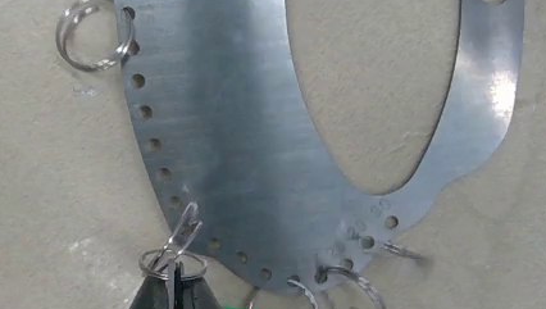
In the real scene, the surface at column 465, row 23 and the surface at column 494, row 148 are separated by 1.5 inches, point to point.
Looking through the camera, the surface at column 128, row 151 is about 6.7 inches away.
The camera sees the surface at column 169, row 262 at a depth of 7.0 inches.
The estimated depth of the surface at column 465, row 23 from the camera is 7.0 inches.
